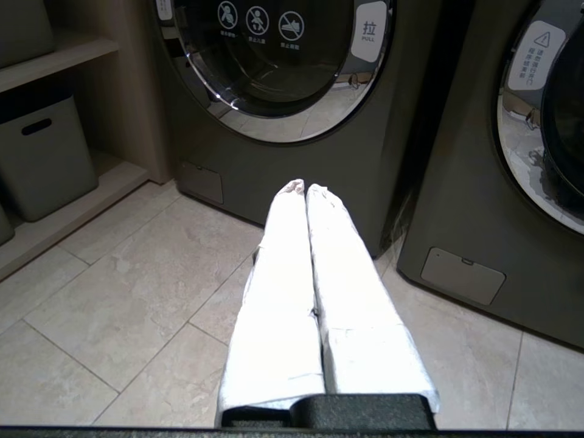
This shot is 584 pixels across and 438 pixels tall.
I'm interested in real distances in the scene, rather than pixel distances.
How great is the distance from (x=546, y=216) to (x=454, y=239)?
0.182 m

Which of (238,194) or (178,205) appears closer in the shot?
(238,194)

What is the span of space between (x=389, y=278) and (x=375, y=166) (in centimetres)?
32.4

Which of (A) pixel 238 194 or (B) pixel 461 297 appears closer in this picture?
(B) pixel 461 297

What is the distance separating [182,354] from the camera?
860 mm

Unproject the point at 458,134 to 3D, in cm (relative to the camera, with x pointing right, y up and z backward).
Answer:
(30.5, 15.6, -75.7)

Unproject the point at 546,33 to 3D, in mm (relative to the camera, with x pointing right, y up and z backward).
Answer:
(368, 270, -601)

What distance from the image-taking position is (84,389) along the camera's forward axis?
789 millimetres

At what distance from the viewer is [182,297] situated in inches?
38.46

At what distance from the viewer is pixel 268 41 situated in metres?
0.827

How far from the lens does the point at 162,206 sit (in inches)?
48.89

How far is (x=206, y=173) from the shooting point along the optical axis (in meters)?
1.147

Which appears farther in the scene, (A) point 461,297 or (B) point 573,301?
(A) point 461,297

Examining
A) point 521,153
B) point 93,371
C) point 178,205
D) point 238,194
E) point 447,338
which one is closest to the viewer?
point 521,153

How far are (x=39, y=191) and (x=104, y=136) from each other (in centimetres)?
34.3

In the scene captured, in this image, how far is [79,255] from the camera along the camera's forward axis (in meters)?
1.067

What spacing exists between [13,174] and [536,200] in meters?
1.174

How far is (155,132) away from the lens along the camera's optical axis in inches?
46.86

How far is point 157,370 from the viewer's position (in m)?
0.830

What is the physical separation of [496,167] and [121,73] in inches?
37.97

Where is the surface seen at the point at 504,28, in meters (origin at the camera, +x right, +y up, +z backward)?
(0.322, 0.290, -0.626)

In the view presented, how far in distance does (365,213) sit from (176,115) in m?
0.564

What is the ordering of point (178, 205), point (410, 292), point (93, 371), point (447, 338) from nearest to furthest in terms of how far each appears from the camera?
point (93, 371)
point (447, 338)
point (410, 292)
point (178, 205)
